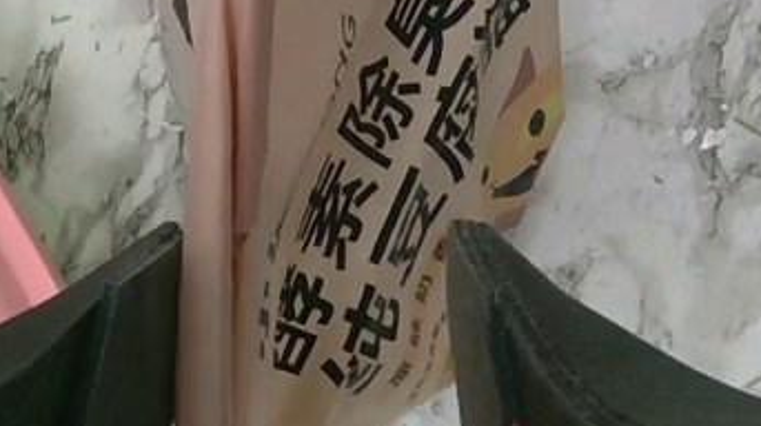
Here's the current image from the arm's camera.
1. fingertips to the beige pouch under 100 millimetres?
Yes
